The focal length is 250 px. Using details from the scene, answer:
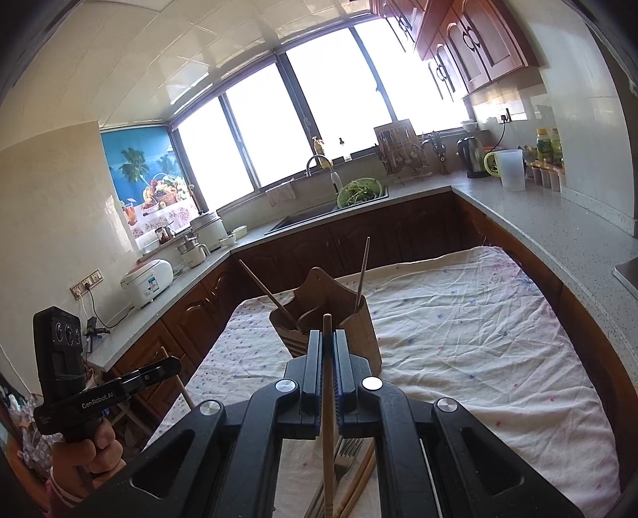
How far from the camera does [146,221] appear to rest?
1.62m

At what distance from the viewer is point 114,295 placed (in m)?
1.17

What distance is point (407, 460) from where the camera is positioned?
4.6 centimetres

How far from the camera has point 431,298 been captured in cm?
48.4

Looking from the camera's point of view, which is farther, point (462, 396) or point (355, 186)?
point (355, 186)

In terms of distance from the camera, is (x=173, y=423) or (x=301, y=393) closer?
(x=301, y=393)

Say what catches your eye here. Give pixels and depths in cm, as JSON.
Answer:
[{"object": "fork", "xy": [346, 454], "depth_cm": 25.7}]

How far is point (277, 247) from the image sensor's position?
149.9 centimetres

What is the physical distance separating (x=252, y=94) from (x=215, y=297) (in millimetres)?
1797

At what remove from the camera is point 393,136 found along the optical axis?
4.514ft

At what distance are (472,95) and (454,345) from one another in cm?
136.6

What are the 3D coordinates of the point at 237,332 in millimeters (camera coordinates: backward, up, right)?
(-654, -168, -246)

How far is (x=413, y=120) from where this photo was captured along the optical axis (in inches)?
61.27

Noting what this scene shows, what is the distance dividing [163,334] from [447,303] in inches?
47.05

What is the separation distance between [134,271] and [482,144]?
8.125ft

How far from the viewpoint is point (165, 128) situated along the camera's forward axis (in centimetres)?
184.3

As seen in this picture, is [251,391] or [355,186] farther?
[355,186]

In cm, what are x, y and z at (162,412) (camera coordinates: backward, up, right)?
(-84.8, -66.8, -77.7)
